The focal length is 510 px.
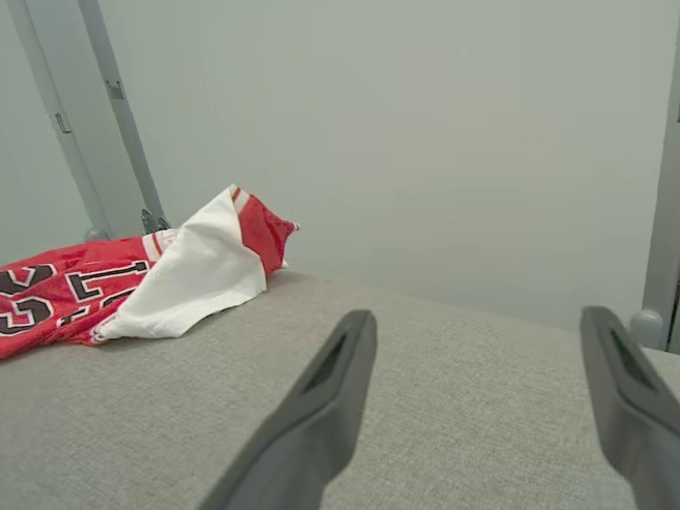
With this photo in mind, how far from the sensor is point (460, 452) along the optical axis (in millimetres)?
249

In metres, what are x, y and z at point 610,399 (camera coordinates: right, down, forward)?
(0.045, 0.024, 0.077)

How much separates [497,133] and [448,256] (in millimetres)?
197

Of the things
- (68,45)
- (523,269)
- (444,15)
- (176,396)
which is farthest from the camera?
(68,45)

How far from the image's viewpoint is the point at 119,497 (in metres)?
0.273

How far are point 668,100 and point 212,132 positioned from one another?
74.2cm

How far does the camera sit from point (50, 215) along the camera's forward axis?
105.7cm

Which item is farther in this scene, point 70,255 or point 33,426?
point 70,255

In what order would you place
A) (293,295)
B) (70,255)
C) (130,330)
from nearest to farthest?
1. (130,330)
2. (293,295)
3. (70,255)

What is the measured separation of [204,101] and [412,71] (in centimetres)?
42.9

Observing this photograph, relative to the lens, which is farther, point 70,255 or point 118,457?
point 70,255

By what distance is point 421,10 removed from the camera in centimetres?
62.0

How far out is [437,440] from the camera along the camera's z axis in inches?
10.27

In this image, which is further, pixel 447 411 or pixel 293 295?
pixel 293 295

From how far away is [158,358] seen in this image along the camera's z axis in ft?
1.283

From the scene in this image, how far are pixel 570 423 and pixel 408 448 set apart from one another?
0.293ft

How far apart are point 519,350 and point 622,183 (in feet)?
1.048

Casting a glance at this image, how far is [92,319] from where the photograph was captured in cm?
43.8

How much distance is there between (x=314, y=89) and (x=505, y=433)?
0.635 m

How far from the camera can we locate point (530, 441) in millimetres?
247

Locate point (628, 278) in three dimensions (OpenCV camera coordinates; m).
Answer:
(0.349, 0.028, 0.563)

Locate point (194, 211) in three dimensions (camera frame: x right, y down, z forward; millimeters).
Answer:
(-277, -84, 1104)

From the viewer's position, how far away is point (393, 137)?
718 mm
